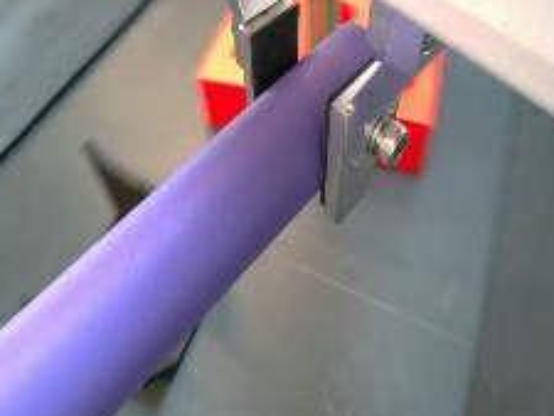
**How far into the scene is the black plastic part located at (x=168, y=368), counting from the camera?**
That's 29.3 cm.

